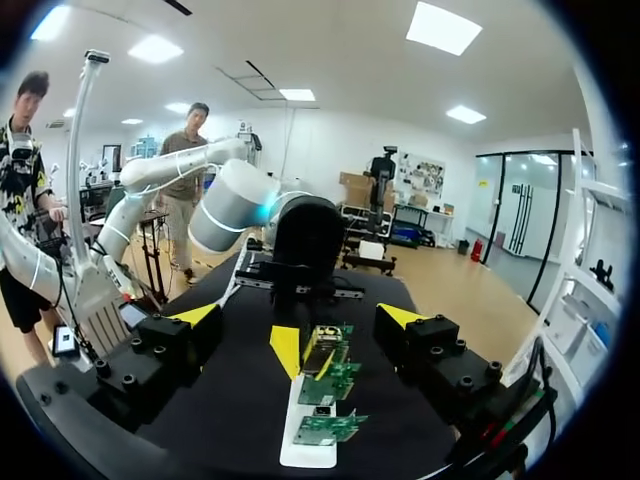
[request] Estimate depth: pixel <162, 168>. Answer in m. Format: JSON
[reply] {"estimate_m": 0.580}
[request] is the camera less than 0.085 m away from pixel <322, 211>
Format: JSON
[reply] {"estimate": false}
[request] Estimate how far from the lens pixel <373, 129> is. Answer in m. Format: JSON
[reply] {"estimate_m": 4.035}
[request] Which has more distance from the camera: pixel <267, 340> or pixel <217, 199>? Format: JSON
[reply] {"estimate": "pixel <267, 340>"}
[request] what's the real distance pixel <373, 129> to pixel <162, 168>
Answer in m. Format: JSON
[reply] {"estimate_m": 4.454}
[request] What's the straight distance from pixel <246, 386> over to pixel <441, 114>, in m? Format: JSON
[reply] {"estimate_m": 4.571}
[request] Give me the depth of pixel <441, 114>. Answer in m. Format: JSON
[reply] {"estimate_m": 2.962}
